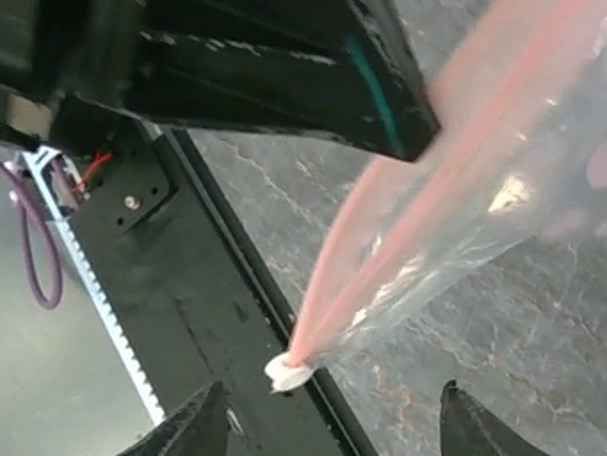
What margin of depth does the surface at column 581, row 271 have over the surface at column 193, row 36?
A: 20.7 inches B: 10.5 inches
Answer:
B
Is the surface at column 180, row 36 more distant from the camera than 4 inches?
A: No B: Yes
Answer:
B
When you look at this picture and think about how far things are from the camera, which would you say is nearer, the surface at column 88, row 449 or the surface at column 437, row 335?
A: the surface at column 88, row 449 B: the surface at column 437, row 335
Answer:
B
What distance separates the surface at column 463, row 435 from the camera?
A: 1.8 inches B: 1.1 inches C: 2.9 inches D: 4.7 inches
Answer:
D
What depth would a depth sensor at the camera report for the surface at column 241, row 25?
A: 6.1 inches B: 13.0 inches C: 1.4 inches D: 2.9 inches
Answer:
A
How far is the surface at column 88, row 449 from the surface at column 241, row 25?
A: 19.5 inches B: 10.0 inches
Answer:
A
